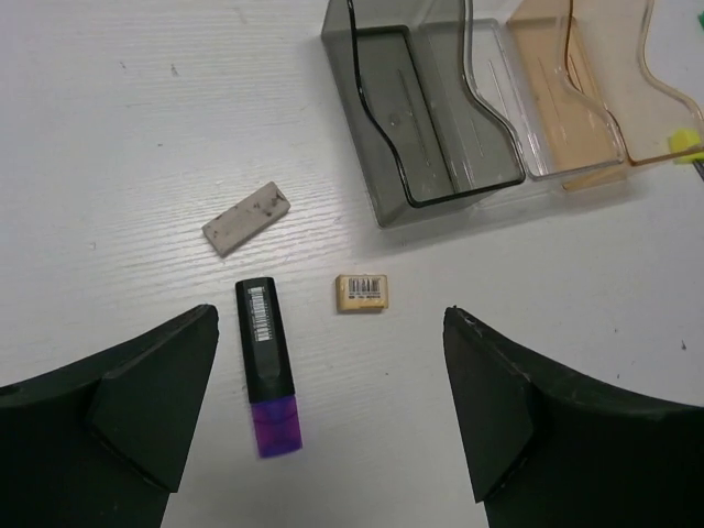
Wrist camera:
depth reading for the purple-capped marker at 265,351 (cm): 25
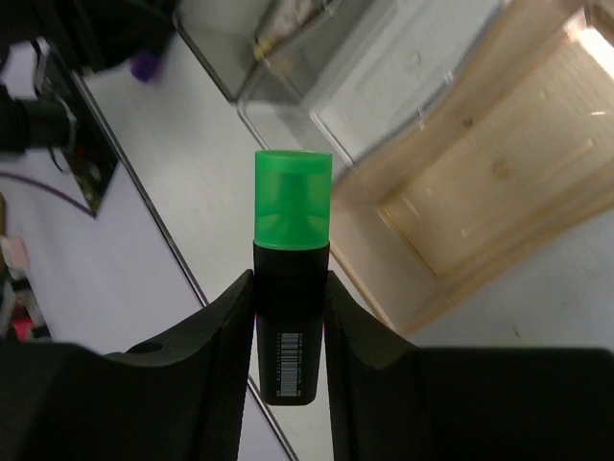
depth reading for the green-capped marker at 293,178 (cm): 12
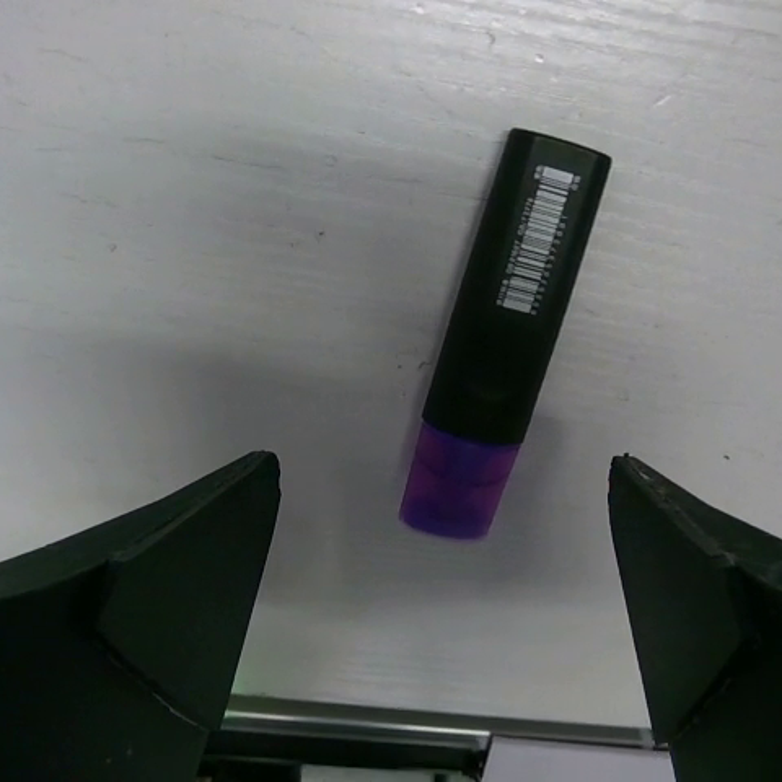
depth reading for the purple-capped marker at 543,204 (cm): 14
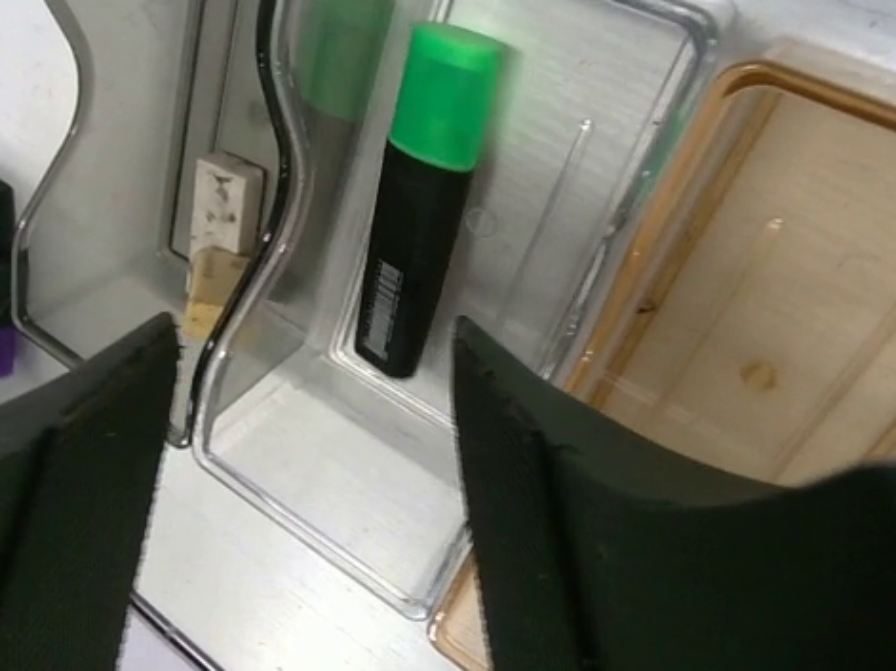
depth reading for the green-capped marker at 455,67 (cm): 18
